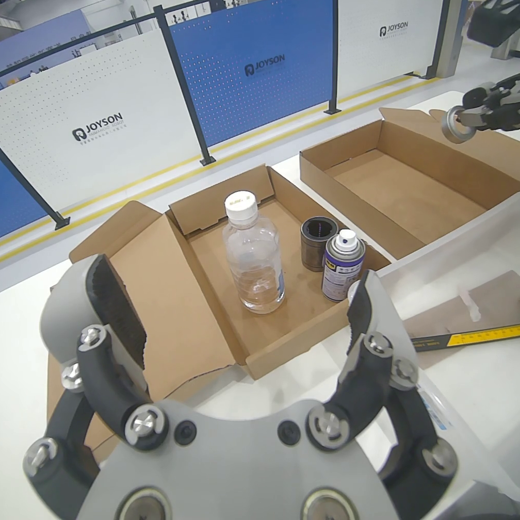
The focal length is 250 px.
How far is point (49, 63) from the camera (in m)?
1.681
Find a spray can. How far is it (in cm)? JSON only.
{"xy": [343, 272], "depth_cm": 29.1}
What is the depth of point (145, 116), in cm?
201.6
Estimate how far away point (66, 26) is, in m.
2.043
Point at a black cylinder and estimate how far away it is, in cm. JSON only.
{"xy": [315, 241], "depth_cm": 33.3}
